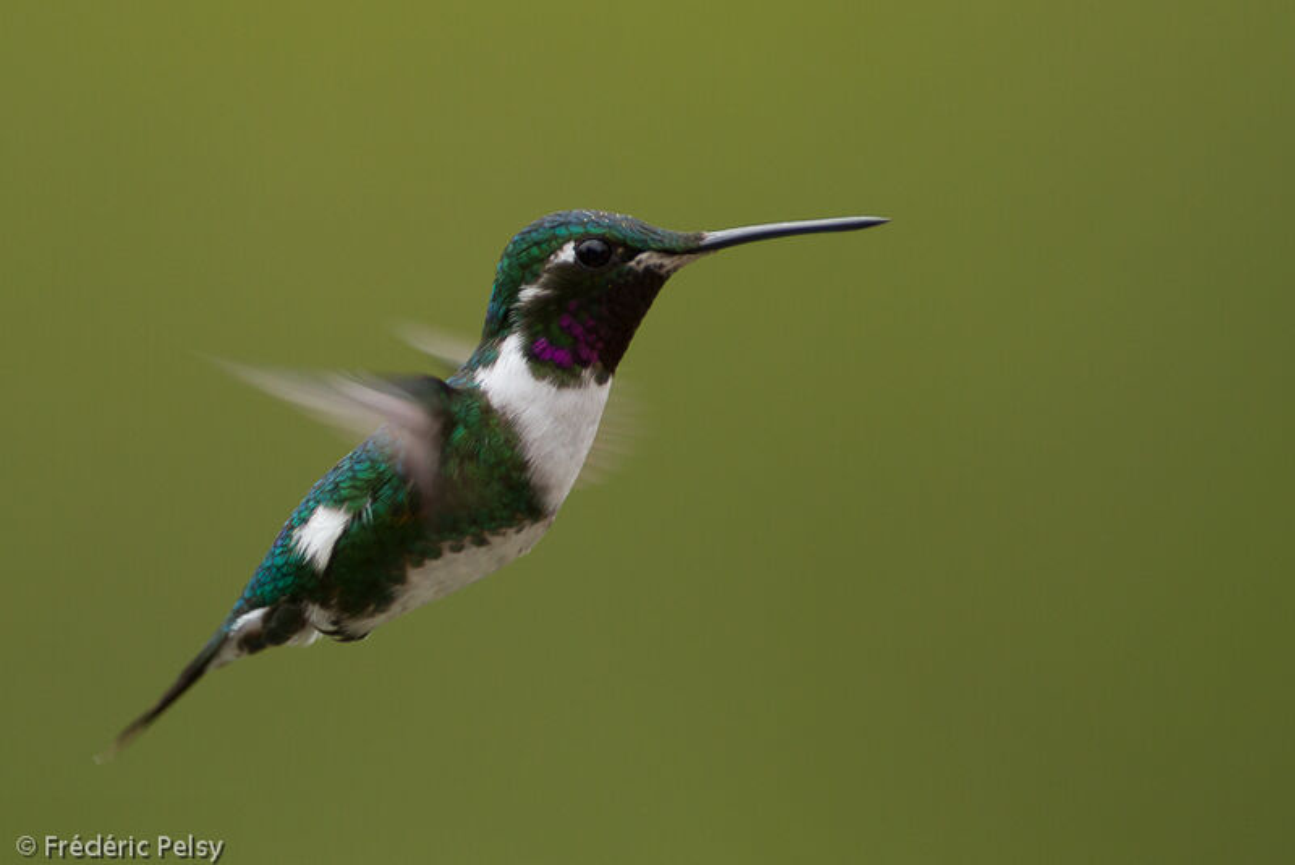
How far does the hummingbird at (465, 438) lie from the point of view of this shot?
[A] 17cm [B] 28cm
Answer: [A]
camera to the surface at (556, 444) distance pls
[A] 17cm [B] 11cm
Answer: [A]
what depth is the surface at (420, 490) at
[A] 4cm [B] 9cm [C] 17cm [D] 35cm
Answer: [C]
